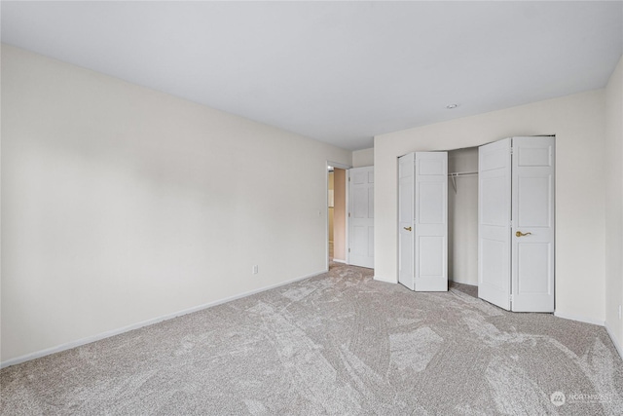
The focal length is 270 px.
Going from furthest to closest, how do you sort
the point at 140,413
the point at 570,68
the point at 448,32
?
the point at 570,68 > the point at 448,32 > the point at 140,413

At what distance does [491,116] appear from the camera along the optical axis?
11.7 feet

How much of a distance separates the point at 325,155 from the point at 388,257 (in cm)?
222

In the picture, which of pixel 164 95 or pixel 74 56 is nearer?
pixel 74 56

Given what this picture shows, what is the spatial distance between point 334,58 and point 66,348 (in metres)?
3.43

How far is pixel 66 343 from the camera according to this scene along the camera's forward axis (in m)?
2.38

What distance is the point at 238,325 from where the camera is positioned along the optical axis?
2.88 metres

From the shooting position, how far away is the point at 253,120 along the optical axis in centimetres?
391

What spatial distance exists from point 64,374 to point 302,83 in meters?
3.17

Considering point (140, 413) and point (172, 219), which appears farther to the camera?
point (172, 219)

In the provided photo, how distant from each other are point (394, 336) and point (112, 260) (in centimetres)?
285

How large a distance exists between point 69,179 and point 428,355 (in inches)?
137

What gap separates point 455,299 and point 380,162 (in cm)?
238

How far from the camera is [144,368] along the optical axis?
2.12 m

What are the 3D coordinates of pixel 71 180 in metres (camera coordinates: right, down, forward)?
(-2.13, -0.24, 2.40)

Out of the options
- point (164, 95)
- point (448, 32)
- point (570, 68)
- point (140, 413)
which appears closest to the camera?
point (140, 413)

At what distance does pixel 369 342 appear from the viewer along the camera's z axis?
252 cm

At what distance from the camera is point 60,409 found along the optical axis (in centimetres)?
170

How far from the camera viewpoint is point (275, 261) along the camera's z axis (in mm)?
4289

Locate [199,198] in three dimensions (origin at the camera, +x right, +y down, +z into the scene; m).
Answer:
(-1.38, -0.12, 3.32)

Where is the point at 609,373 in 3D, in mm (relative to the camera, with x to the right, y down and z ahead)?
(2224, 1234, 2020)

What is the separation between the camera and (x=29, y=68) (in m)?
2.21

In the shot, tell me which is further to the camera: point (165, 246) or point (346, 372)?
point (165, 246)
